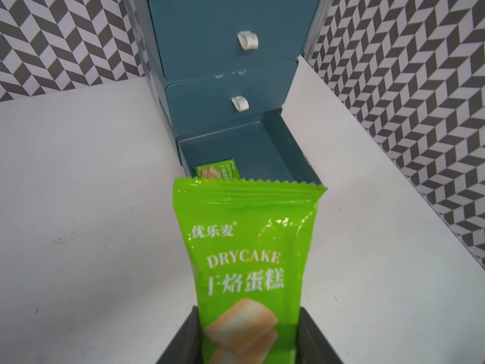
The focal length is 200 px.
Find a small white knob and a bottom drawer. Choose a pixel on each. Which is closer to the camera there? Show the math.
Small white knob: pixel (248, 38), depth ≈ 21.2 cm
Bottom drawer: pixel (256, 140), depth ≈ 41.2 cm
Comparison: 21.2 < 41.2
Closer: small white knob
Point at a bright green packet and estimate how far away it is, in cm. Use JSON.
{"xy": [246, 221], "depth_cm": 8.6}
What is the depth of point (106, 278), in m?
0.276
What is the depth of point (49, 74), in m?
0.374
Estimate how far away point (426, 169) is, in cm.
45.1
